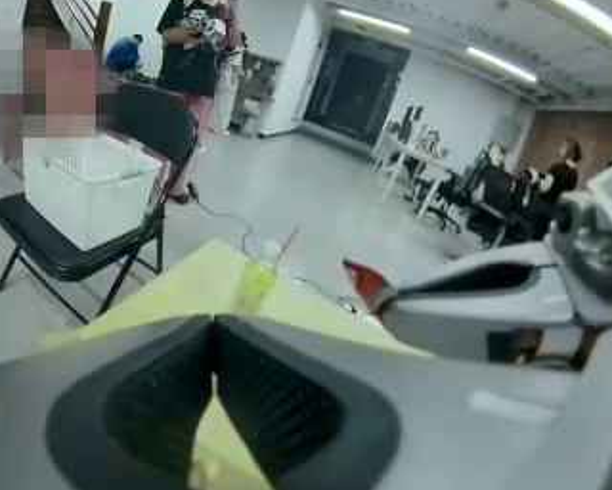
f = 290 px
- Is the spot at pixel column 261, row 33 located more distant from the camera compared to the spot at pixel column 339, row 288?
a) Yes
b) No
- a
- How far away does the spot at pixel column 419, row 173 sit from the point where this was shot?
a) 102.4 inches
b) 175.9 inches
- b
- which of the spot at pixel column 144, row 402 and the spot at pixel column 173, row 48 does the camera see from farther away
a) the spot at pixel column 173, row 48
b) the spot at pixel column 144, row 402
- a
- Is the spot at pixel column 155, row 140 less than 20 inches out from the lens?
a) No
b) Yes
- a
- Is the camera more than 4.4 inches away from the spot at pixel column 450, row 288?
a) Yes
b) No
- a
